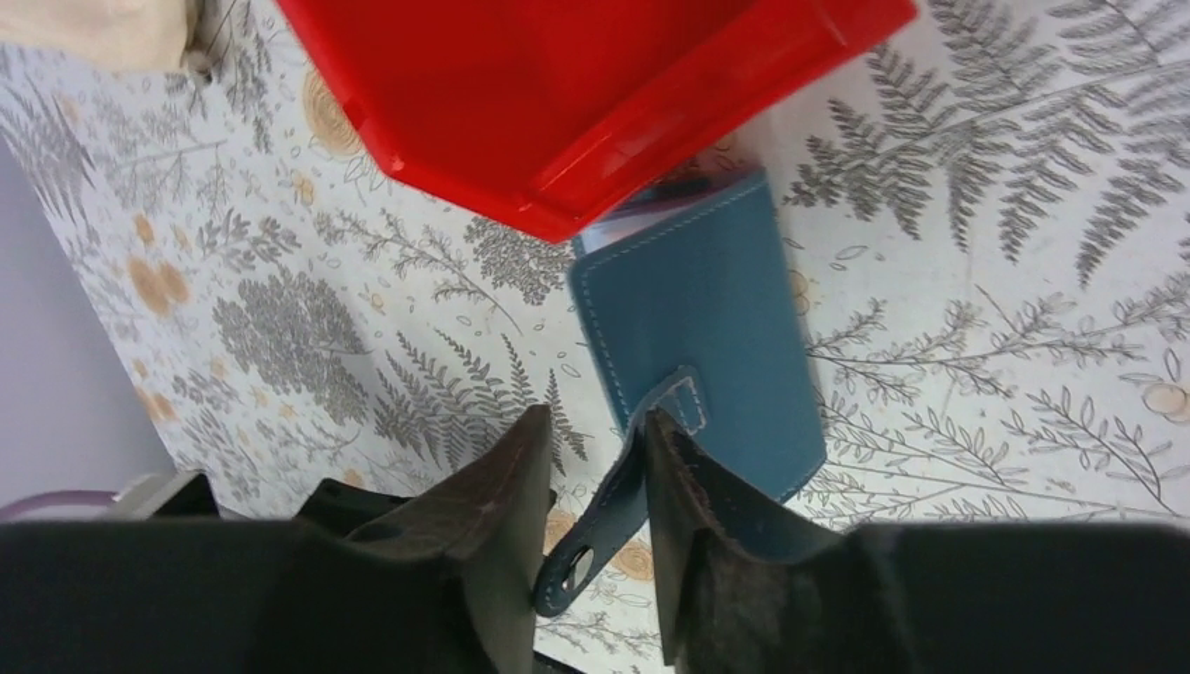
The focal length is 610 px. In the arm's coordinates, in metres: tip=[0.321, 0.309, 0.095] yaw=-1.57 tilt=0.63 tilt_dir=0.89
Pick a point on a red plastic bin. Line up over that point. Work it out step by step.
Red plastic bin: at (526, 104)
Spot straight below the gripper: (608, 407)
Gap right in the image ≈ -0.063 m
Gap up in the image ≈ 0.062 m
Image right, in the arm's axes = (cos(yaw), sin(yaw)) = (cos(-1.57), sin(-1.57)) = (0.001, -1.000)
Image up, in the arm's axes = (-sin(yaw), cos(yaw)) = (1.000, 0.001)
Move = gap right × image right + gap up × image up = -0.063 × (0.001, -1.000) + 0.062 × (1.000, 0.001) = (0.062, 0.063) m
Target = tip + move = (0.321, 0.309) + (0.062, 0.063) = (0.383, 0.372) m
Length of the move = √(0.062² + 0.063²) = 0.088 m
Lined up already (within 0.02 m)? 0.088 ≥ 0.02, so no
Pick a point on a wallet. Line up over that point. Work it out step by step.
Wallet: at (679, 280)
Spot straight below the gripper: (608, 407)
Gap right in the image ≈ 0.005 m
Gap up in the image ≈ 0.025 m
Image right, in the arm's axes = (cos(yaw), sin(yaw)) = (cos(-1.57), sin(-1.57)) = (0.001, -1.000)
Image up, in the arm's axes = (-sin(yaw), cos(yaw)) = (1.000, 0.001)
Move = gap right × image right + gap up × image up = 0.005 × (0.001, -1.000) + 0.025 × (1.000, 0.001) = (0.025, -0.005) m
Target = tip + move = (0.321, 0.309) + (0.025, -0.005) = (0.346, 0.304) m
Length of the move = √(0.025² + (-0.005)²) = 0.025 m
Lined up already (within 0.02 m)? 0.025 ≥ 0.02, so no
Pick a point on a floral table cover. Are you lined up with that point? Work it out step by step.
Floral table cover: at (340, 323)
Spot straight below the gripper: (608, 407)
Gap right in the image ≈ -0.218 m
Gap up in the image ≈ -0.063 m (measured in the arm's xy plane; from this camera angle, the point appears above the landing spot)
Image right, in the arm's axes = (cos(yaw), sin(yaw)) = (cos(-1.57), sin(-1.57)) = (0.001, -1.000)
Image up, in the arm's axes = (-sin(yaw), cos(yaw)) = (1.000, 0.001)
Move = gap right × image right + gap up × image up = -0.218 × (0.001, -1.000) + (-0.063) × (1.000, 0.001) = (-0.063, 0.218) m
Target = tip + move = (0.321, 0.309) + (-0.063, 0.218) = (0.258, 0.527) m
Length of the move = √((-0.063)² + 0.218²) = 0.227 m
Lined up (within 0.02 m)? 0.227 ≥ 0.02, so no
